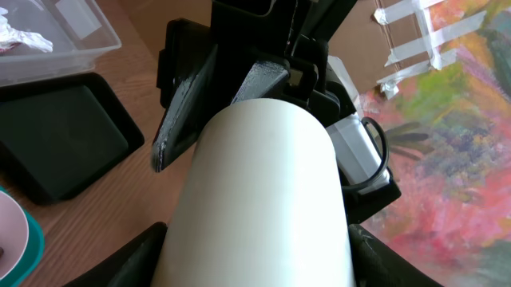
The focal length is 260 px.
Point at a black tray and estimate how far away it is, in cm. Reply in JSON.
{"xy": [69, 131], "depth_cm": 48.1}
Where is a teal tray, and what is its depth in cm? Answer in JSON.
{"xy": [30, 258], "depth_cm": 33.8}
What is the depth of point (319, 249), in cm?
7.2
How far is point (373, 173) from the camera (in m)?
0.377
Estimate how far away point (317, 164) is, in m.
0.096
